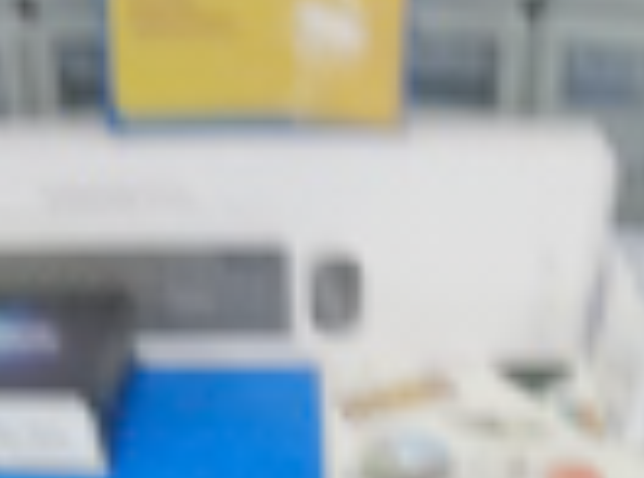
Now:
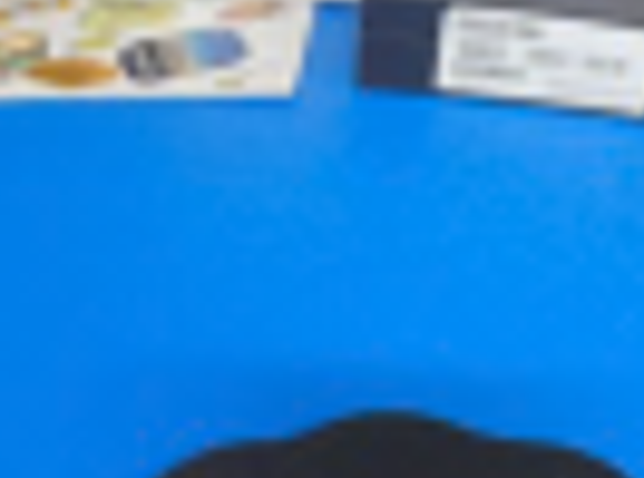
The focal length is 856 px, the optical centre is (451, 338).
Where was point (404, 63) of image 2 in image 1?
out of view
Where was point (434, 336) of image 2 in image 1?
out of view
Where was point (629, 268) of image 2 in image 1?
out of view
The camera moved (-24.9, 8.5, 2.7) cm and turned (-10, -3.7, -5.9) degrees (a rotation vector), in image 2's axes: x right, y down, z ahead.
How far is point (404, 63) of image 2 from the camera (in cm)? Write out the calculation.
Same point in image 1: out of view, so can't triangulate
Depth ≈ 38.2 cm
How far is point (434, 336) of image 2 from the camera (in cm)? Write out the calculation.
Same point in image 1: out of view, so can't triangulate
Depth ≈ 29.0 cm
